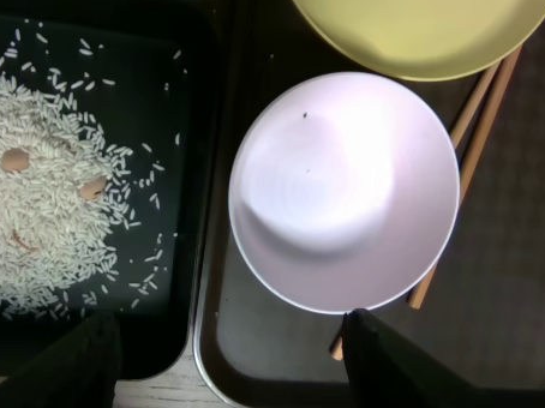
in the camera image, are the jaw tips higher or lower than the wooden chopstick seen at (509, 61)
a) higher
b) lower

b

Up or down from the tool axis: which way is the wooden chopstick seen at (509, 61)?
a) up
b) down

a

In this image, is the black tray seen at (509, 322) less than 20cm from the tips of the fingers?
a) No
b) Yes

a

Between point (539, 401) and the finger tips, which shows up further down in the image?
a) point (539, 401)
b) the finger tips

a

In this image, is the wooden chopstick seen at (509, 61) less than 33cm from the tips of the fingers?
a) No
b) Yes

b

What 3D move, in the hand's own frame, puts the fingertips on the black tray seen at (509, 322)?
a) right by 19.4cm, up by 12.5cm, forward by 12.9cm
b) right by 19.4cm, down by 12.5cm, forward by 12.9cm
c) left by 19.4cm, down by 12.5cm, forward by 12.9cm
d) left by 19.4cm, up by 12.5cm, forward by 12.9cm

b

